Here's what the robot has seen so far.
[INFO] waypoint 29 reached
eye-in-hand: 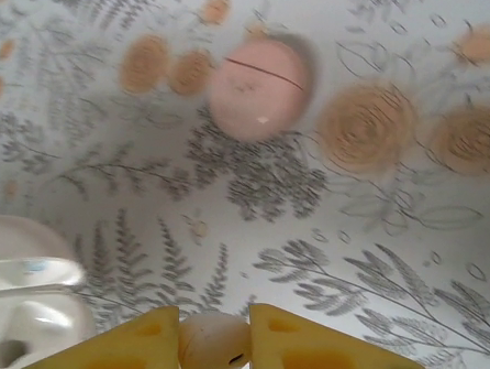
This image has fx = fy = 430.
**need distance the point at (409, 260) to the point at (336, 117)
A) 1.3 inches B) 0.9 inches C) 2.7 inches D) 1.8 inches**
C

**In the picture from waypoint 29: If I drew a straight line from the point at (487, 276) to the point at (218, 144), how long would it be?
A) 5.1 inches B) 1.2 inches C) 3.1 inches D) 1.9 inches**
A

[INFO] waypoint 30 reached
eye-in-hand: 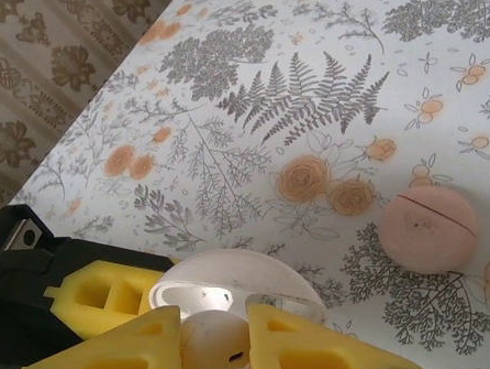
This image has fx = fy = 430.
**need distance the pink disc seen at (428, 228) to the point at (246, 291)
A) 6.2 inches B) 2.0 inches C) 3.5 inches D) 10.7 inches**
A

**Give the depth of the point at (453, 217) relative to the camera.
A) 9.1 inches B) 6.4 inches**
A

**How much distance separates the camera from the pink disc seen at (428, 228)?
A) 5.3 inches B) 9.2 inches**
B

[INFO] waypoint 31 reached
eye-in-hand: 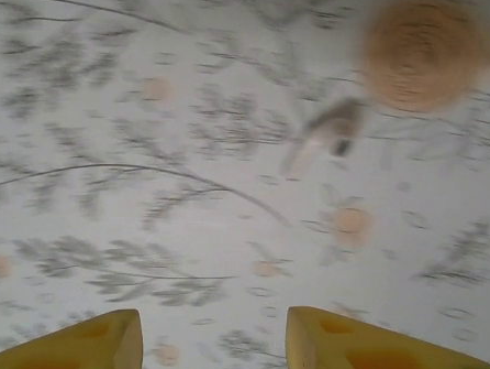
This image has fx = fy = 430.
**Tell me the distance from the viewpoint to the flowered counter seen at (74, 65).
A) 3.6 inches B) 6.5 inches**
B

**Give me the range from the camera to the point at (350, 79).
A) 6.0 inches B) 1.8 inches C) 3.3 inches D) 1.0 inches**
A

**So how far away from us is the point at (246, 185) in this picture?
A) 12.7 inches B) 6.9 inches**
B

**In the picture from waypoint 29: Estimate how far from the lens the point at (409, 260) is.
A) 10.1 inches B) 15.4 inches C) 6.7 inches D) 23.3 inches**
C

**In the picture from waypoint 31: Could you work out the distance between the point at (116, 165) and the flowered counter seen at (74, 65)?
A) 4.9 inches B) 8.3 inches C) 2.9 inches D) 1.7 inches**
D

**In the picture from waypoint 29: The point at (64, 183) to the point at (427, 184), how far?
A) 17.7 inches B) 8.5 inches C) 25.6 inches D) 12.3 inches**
B

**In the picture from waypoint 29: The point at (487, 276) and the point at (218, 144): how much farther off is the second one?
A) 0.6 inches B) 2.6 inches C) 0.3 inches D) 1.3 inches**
B

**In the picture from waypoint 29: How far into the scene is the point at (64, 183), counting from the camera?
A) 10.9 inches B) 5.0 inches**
A

